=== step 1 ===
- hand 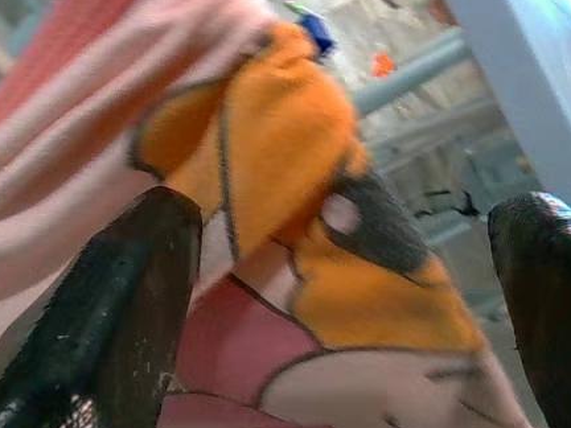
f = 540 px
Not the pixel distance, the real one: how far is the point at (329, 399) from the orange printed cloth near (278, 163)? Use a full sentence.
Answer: distance from the point at (329, 399) to the orange printed cloth near (278, 163) is roughly 5.2 centimeters
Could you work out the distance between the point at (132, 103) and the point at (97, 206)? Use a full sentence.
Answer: The segment joining the point at (132, 103) and the point at (97, 206) has a length of 2.4 centimeters.
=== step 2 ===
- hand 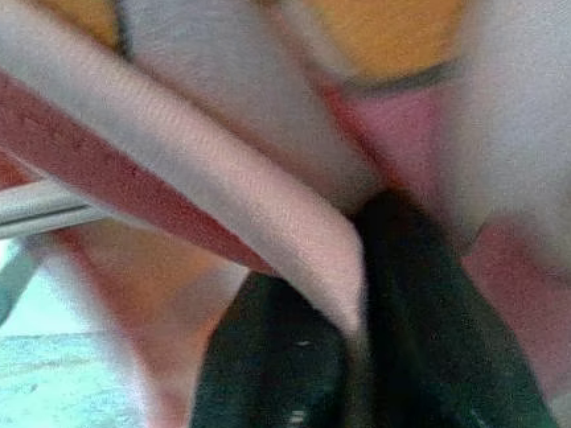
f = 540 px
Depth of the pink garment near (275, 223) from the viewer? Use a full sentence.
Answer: The range from the camera to the pink garment near (275, 223) is 6.3 centimeters.
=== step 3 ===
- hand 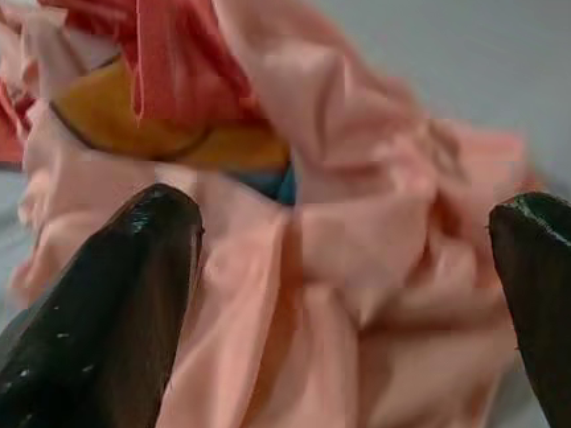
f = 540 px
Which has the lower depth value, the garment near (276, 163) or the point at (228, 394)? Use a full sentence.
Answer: The garment near (276, 163) and the point at (228, 394) differ in depth, and the closer of them is the point at (228, 394).
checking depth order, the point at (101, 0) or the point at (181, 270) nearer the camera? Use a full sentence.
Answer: Between the point at (101, 0) and the point at (181, 270), the one more in the foreground is the point at (181, 270).
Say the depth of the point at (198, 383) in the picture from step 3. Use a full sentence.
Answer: The image puts the point at (198, 383) in the picture from step 3 at a depth of 13.4 centimeters.
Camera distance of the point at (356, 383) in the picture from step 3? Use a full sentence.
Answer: Relative to the camera, the point at (356, 383) in the picture from step 3 sits at a depth of 13.1 centimeters.
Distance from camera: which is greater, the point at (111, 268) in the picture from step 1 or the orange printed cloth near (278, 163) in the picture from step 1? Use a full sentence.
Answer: When the point at (111, 268) in the picture from step 1 and the orange printed cloth near (278, 163) in the picture from step 1 are compared by camera distance, the farther is the orange printed cloth near (278, 163) in the picture from step 1.
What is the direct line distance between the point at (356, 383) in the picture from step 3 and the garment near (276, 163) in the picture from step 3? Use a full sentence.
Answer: The segment joining the point at (356, 383) in the picture from step 3 and the garment near (276, 163) in the picture from step 3 has a length of 8.3 centimeters.
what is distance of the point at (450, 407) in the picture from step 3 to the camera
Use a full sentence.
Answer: The z-distance from the camera to the point at (450, 407) in the picture from step 3 is 13.7 centimeters.
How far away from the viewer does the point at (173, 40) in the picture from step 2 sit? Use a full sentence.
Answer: The range from the camera to the point at (173, 40) in the picture from step 2 is 6.1 centimeters.
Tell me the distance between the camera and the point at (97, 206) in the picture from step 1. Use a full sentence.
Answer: From where the picture was taken, the point at (97, 206) in the picture from step 1 is about 11.8 centimeters away.
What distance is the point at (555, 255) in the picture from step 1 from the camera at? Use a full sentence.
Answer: The point at (555, 255) in the picture from step 1 is at a depth of 7.7 centimeters.
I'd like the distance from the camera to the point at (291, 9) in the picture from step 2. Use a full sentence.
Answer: The point at (291, 9) in the picture from step 2 appears at a camera distance of 6.5 centimeters.
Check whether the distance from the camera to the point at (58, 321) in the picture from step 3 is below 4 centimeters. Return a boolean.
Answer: False
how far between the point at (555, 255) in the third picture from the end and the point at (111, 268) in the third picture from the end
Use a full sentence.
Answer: Measured point to point, the point at (555, 255) in the third picture from the end and the point at (111, 268) in the third picture from the end are 6.2 centimeters apart.
